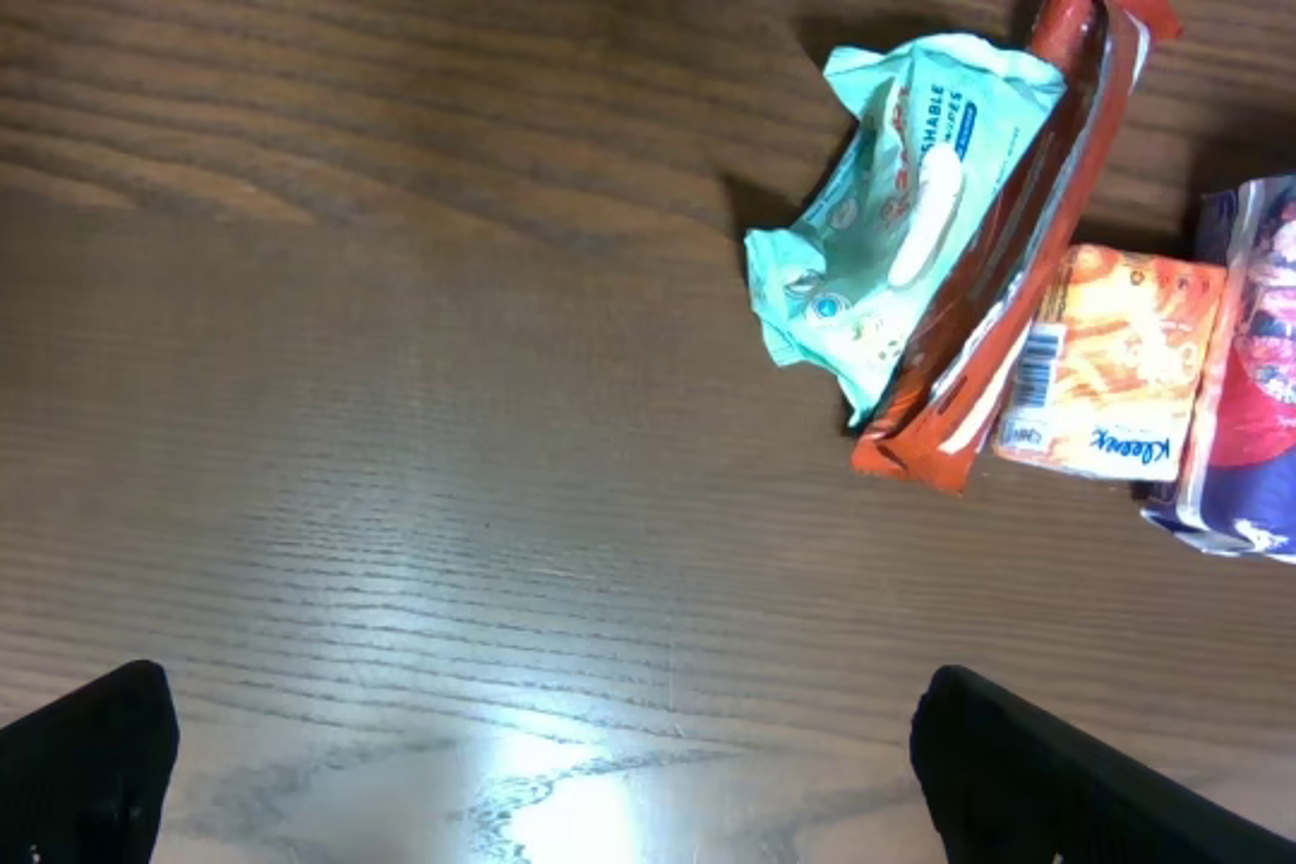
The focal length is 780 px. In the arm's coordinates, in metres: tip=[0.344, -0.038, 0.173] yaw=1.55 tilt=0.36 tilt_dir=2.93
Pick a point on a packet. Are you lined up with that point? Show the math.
Packet: pixel (1105, 373)
Where the gripper would land: (498, 477)
Offset right in the picture: about 0.196 m
Offset up in the picture: about 0.040 m
Picture right, in the arm's axes = (cos(yaw), sin(yaw)) = (cos(1.55), sin(1.55)) = (0.021, 1.000)
Picture up, in the arm's axes = (-sin(yaw), cos(yaw)) = (-1.000, 0.021)
Move = offset right * picture right + offset up * picture up = 0.196 * (0.021, 1.000) + 0.040 * (-1.000, 0.021) = (-0.036, 0.197) m
New position = tip + move = (0.344, -0.038) + (-0.036, 0.197) = (0.308, 0.159) m
Distance to move = sqrt((-0.036)^2 + 0.197^2) = 0.200 m
Lined up (within 0.02 m)? 0.200 >= 0.02, so no
